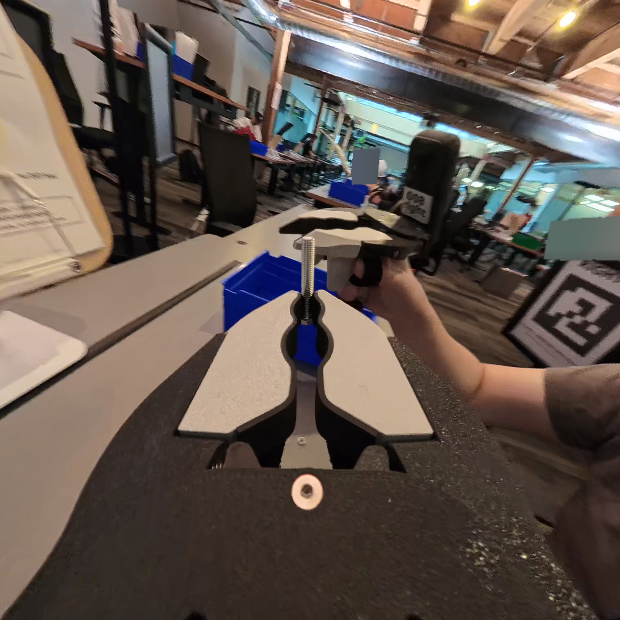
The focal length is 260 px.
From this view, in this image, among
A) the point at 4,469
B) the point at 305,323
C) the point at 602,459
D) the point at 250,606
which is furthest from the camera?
the point at 602,459

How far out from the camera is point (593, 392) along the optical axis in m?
0.336

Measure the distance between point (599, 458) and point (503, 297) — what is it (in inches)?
172.50

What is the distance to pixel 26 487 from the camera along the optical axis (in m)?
0.233

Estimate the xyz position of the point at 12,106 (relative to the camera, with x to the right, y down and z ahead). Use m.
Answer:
(-0.277, -0.190, 0.243)

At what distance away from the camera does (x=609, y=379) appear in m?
0.333

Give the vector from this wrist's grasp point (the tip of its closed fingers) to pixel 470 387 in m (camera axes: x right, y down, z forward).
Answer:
(0.252, 0.129, 0.264)

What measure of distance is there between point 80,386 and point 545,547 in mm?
427

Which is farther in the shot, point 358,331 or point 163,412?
point 358,331

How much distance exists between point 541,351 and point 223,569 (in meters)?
0.930

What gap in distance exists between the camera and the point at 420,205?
27.0 cm

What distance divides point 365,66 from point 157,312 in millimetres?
6580

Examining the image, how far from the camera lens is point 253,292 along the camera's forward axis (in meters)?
0.589

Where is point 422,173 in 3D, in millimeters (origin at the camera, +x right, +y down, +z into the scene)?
(108, -132, 250)

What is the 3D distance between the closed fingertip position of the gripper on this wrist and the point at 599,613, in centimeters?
45.5

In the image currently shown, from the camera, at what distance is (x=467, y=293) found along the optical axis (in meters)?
3.555

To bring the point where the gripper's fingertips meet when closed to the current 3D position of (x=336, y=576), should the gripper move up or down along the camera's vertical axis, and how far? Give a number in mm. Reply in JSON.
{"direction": "down", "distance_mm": 49}

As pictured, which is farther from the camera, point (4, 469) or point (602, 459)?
point (602, 459)

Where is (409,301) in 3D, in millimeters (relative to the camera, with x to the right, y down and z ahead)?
(117, -10, 306)

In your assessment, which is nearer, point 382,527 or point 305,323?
point 382,527

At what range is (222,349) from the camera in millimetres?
88

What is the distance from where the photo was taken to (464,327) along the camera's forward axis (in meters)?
2.614

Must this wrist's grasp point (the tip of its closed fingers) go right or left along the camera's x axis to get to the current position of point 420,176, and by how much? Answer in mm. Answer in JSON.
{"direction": "right", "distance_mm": 109}

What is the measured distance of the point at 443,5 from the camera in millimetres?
3888

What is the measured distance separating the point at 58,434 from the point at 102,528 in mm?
331

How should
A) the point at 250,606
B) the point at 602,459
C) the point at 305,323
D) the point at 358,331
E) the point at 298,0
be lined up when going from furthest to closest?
the point at 298,0
the point at 602,459
the point at 305,323
the point at 358,331
the point at 250,606

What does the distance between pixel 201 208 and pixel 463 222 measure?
286.1 cm
